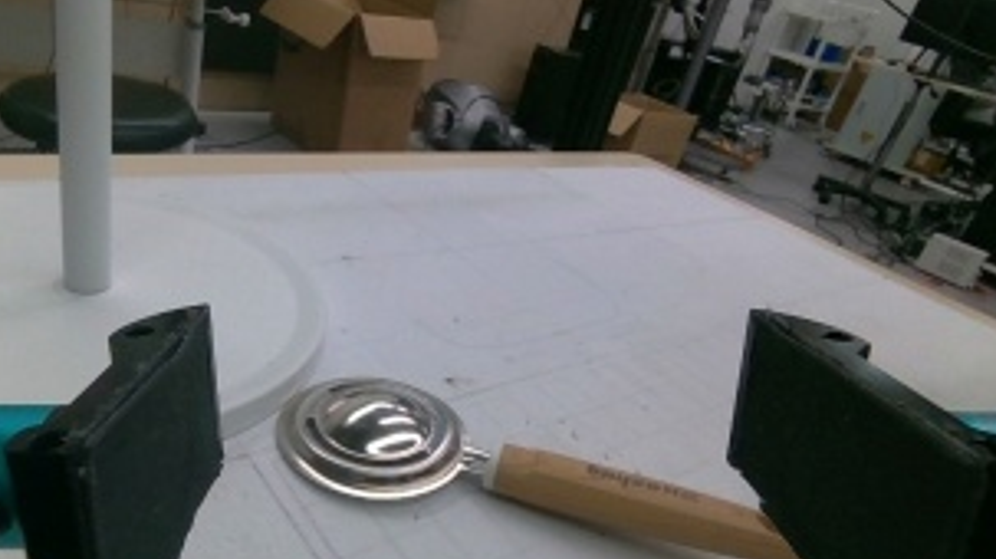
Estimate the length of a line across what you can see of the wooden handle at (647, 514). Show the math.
True span: about 1.8 cm
Edge pixels: (643, 532), (656, 481)
Apparent span = sqrt((656 - 643)^2 + (532 - 481)^2) = 53 px
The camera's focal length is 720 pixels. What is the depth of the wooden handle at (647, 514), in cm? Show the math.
Depth = focal length * true span / apparent span = 720 * 1.8 / 53 = 24.5 cm
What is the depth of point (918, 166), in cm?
370.2
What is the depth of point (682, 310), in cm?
44.9
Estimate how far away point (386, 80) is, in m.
2.332
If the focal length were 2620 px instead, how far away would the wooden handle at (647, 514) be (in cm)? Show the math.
Depth = focal length * true span / apparent span = 2620 * 1.8 / 53 = 89.0 cm
